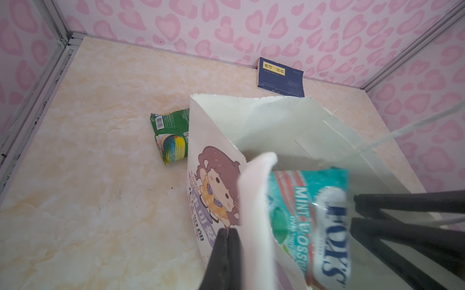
<question>Centring the paper bag at pixel (325, 137) horizontally in the frame: does it need to travel right or left?</question>
<answer>Left</answer>
<question>Measured from the camera's view, what's the offset of the green snack at pixel (170, 125) from the paper bag at pixel (325, 137) in left/right, up/down and forward/back?</question>
<answer>Left by 23.6 centimeters, then up by 3.6 centimeters, then forward by 21.7 centimeters</answer>
